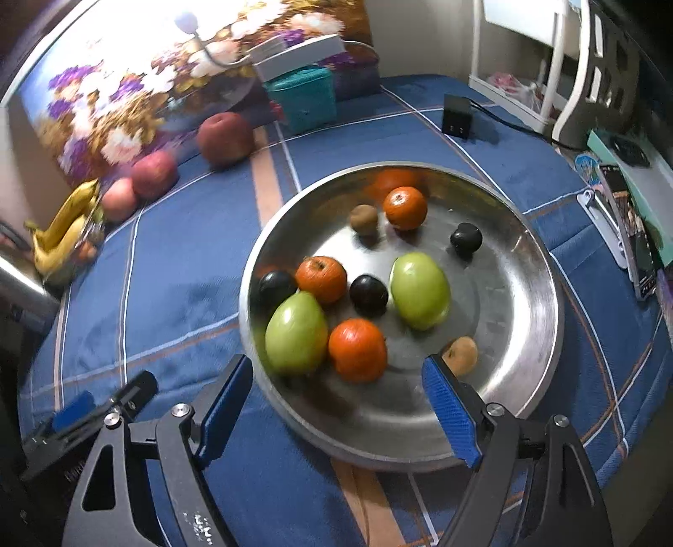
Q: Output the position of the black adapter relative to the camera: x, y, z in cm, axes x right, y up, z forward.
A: 15.2, 21.1, 24.6
